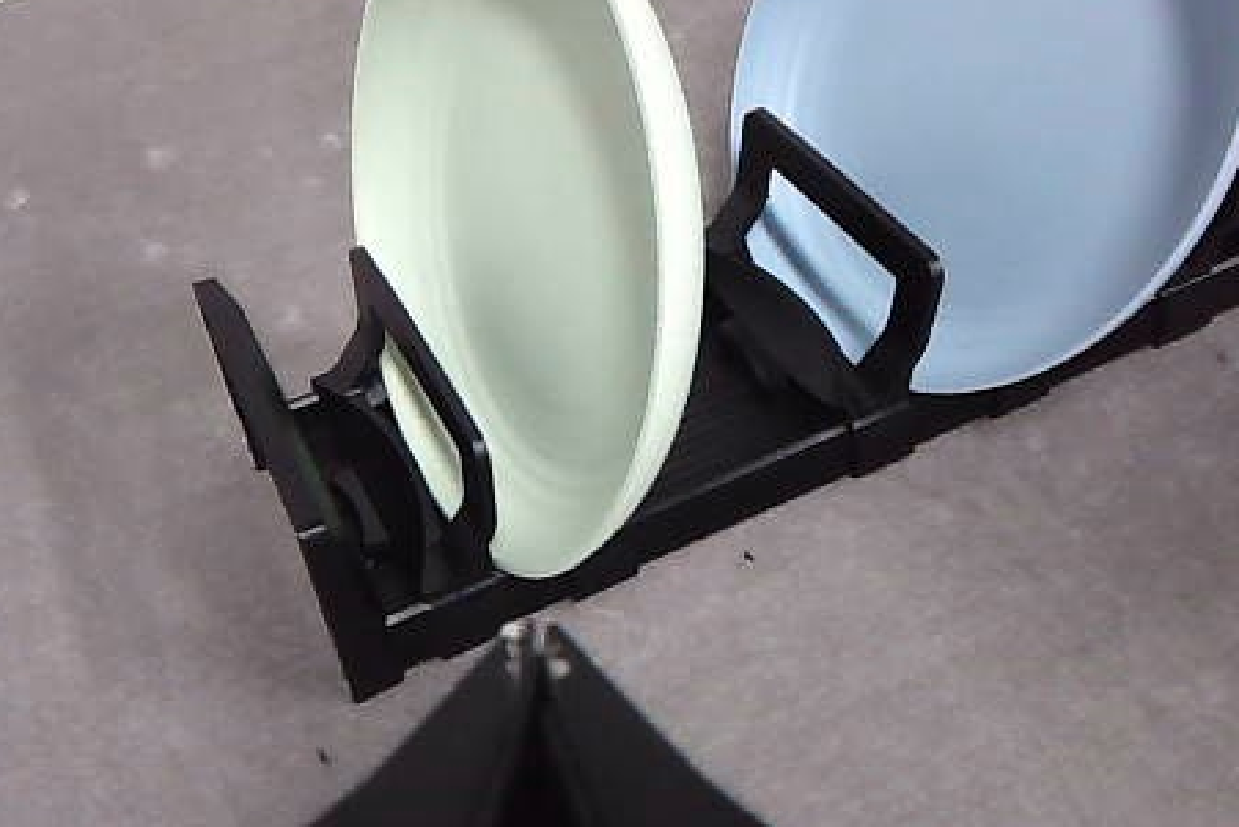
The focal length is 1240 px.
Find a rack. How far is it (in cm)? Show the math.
Position in the image: (784, 416)
Edges: (758, 109), (903, 454)
Apparent size = sqrt((903 - 758)**2 + (454 - 109)**2) = 374 px
Actual size ~ 13.4 cm
Depth = focal length * actual size / apparent size = 1240 * 13.4 / 374 = 44.4 cm
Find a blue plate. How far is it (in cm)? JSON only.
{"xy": [1012, 17], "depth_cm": 42.4}
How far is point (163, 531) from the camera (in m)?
0.439
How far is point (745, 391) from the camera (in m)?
0.449
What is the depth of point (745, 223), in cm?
47.6
